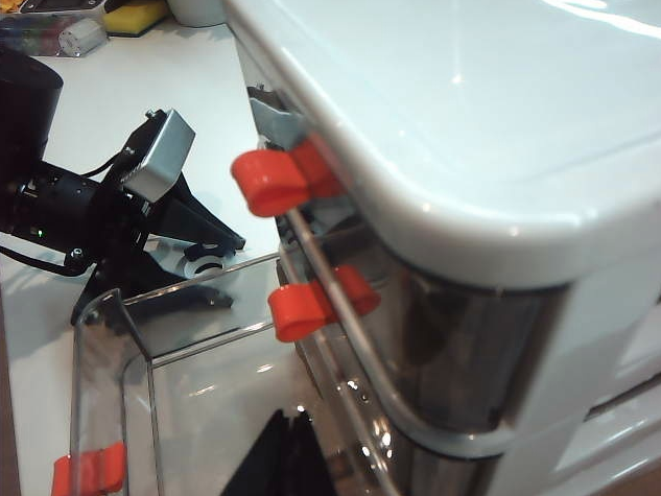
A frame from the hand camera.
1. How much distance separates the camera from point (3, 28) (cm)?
76.3 centimeters
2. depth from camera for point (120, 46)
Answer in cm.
79.0 centimeters
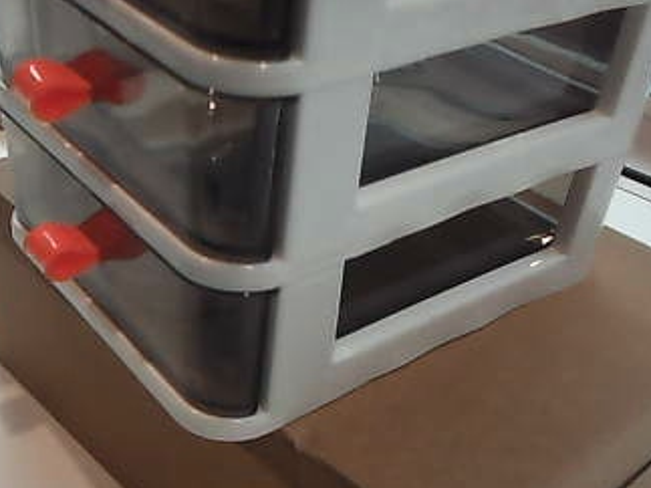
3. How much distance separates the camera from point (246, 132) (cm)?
19.4 centimeters
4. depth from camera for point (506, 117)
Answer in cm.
26.2 centimeters
